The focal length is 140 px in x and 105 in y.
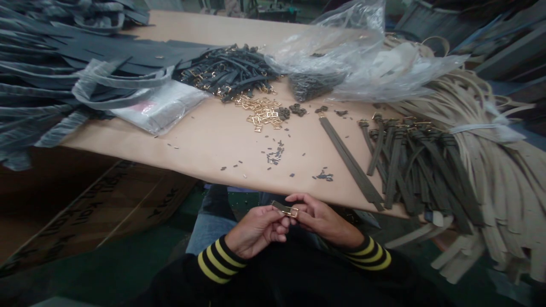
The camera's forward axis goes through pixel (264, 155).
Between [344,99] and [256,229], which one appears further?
[344,99]

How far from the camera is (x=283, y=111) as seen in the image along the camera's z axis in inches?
15.59

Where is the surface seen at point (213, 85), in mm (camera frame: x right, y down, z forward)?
(-154, -281, 407)

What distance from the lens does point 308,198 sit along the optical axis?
9.60 inches

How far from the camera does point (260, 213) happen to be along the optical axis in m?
0.23

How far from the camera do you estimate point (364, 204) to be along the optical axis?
27.0cm

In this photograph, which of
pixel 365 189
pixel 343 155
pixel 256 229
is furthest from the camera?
pixel 343 155

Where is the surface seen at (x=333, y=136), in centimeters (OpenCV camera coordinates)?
(18.1, -6.6, 35.6)

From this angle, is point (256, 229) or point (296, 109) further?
point (296, 109)

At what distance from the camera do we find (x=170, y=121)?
1.195 feet

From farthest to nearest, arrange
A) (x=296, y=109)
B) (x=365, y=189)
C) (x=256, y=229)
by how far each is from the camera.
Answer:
(x=296, y=109)
(x=365, y=189)
(x=256, y=229)

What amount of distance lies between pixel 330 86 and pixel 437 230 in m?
0.52

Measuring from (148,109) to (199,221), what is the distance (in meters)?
0.49

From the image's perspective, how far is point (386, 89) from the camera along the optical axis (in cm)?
38.8

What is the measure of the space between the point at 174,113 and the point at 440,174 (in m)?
0.64

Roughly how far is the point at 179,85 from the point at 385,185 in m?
0.62

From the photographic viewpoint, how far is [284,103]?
42.7 cm

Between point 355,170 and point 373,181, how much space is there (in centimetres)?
4.6

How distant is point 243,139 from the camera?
34.8 cm

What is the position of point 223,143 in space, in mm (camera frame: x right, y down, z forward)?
(-102, -42, 341)

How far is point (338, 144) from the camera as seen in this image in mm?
343

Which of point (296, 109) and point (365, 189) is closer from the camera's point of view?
point (365, 189)

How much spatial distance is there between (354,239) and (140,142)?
0.50 metres
